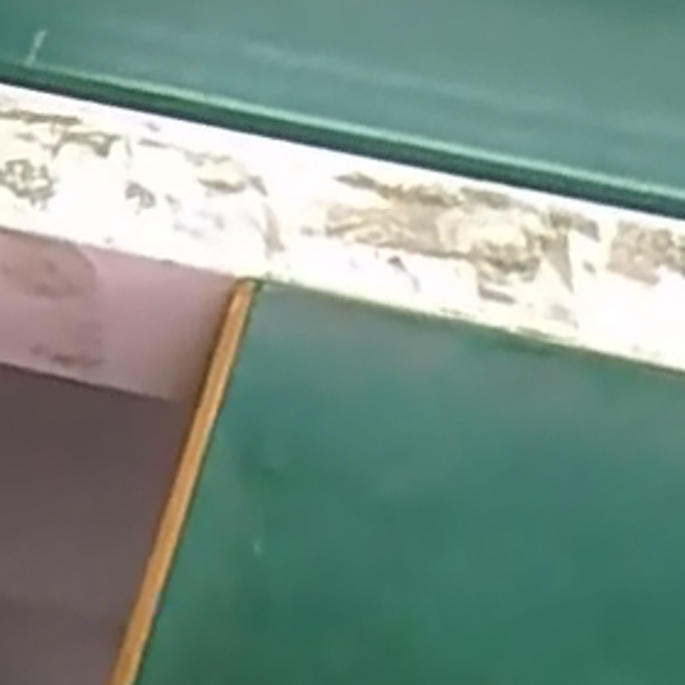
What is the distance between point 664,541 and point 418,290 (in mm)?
73

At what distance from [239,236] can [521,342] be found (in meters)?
0.066

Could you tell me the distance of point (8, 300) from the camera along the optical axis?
14.02 inches

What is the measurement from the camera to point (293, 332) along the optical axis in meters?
0.317

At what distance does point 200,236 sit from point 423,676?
0.357ft

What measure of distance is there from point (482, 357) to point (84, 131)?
0.106 metres

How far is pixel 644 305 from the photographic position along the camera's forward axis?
1.095ft

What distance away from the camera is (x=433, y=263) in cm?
33.5

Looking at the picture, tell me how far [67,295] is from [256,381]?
0.210 feet

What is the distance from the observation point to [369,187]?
1.134ft

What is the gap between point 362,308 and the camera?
32.6 centimetres

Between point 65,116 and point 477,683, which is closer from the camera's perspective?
point 477,683

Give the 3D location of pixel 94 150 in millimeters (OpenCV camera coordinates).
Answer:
(-56, -44, 346)

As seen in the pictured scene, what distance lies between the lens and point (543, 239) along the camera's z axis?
34.0 cm

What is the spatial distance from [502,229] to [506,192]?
11 millimetres

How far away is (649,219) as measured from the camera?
1.129ft

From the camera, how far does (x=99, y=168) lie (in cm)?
34.3

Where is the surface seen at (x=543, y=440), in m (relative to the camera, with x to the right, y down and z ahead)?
(0.039, 0.019, 0.307)

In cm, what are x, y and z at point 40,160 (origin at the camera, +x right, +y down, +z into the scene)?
(-6.8, -4.1, 34.2)
